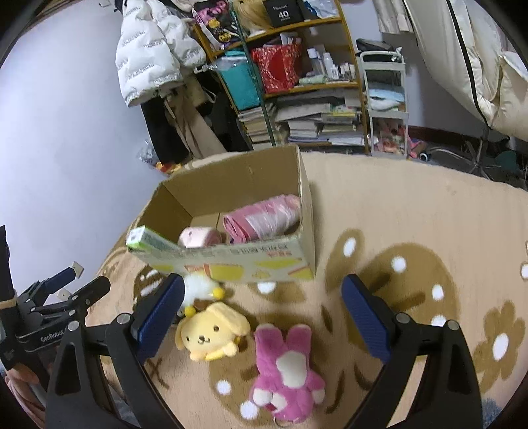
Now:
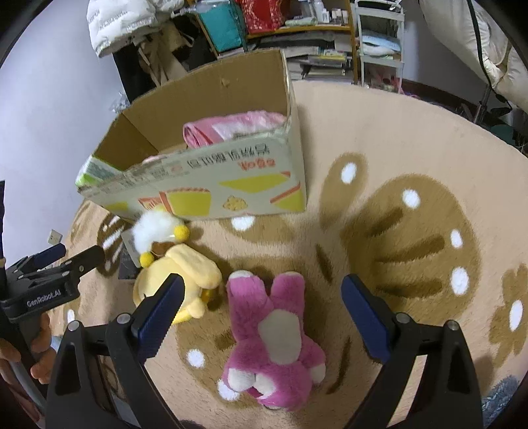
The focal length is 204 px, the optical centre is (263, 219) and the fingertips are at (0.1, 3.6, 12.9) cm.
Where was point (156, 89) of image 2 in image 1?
[193, 167]
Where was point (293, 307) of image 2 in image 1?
[302, 349]
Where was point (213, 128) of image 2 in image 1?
[245, 219]
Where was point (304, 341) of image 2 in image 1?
[308, 373]
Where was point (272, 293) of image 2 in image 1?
[287, 339]
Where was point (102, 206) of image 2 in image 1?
[147, 262]
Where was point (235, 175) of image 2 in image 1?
[263, 259]
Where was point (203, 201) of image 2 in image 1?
[237, 272]
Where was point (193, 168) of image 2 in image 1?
[234, 254]
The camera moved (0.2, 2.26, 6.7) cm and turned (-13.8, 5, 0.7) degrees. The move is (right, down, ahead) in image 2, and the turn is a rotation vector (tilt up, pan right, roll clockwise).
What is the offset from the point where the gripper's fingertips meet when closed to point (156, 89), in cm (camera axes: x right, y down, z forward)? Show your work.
In image 1: (193, 167)
Lens distortion: too large to triangulate
Depth by eye ≈ 19.7 cm
Right of the camera ≈ -13.8 cm
Down from the camera ≈ -16.7 cm
From the fingertips = (right, down, depth) - fingertips = (-13.8, -16.7, 19.7) - (0.1, 3.6, 12.9) = (-13.9, -20.3, 6.8) cm
Would closing now pinch that exact spot? no
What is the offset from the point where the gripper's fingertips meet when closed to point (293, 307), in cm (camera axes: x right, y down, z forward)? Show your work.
In image 1: (302, 349)
Lens distortion: too large to triangulate
Depth by eye ≈ 14.1 cm
Right of the camera ≈ 2.2 cm
Down from the camera ≈ 6.6 cm
From the fingertips = (right, down, depth) - fingertips = (2.2, 6.6, 14.1) - (0.1, 3.6, 12.9) = (2.1, 3.0, 1.2) cm
Would closing now pinch that exact spot? no
